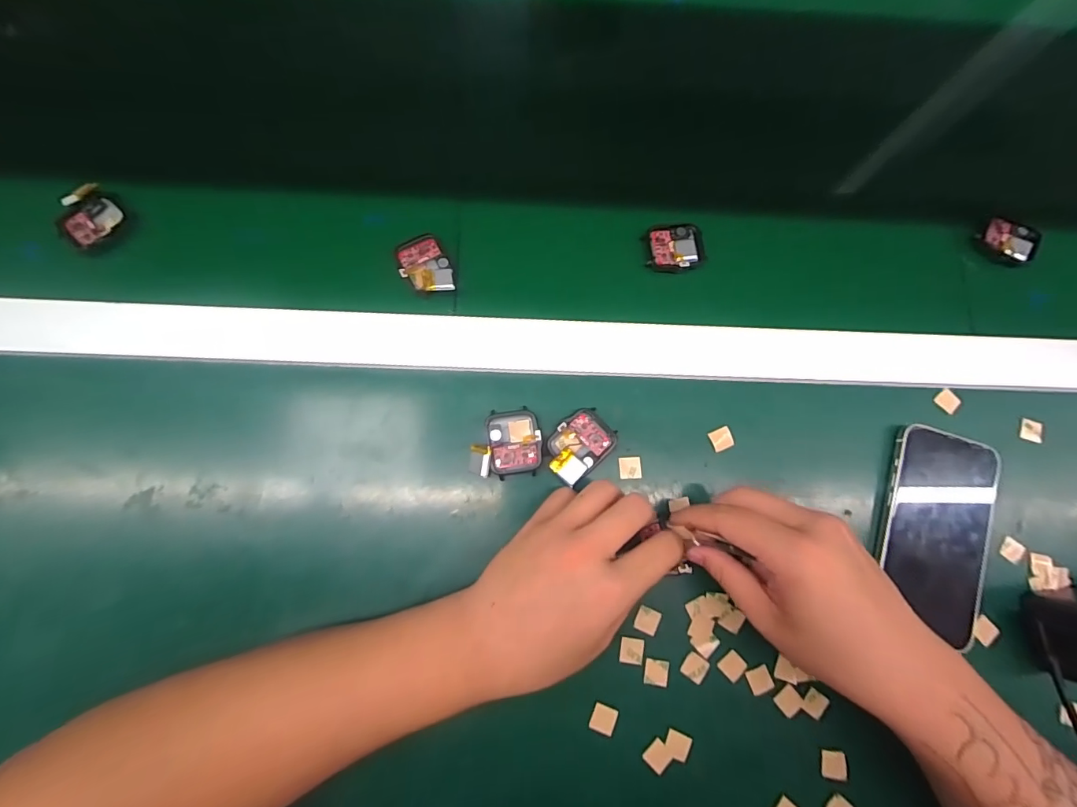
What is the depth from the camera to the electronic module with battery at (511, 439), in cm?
31.9
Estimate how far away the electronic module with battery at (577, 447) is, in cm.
31.8
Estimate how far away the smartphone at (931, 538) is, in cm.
32.3
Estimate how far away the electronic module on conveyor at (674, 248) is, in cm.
35.7
